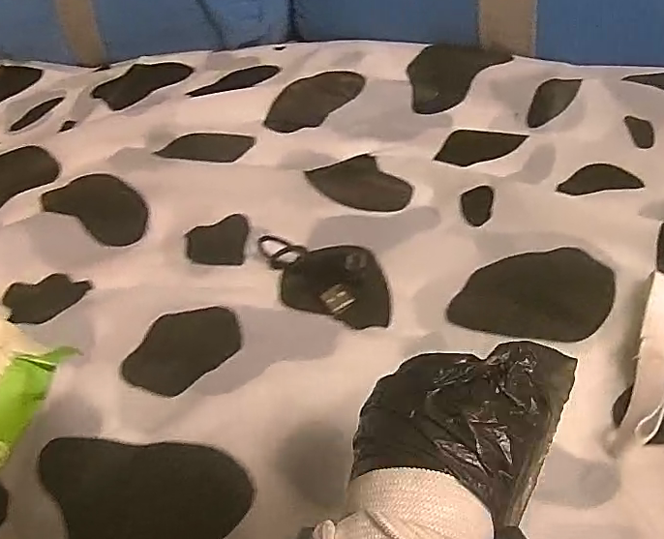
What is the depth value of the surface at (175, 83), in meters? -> Around 0.589 meters
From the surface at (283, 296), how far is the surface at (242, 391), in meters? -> Around 0.066 meters
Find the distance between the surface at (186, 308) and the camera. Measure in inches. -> Around 14.5 inches
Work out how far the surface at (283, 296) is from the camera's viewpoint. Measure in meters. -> Around 0.368 meters
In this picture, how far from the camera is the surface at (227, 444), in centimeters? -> Around 29.5 centimeters
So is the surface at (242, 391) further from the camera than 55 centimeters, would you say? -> No
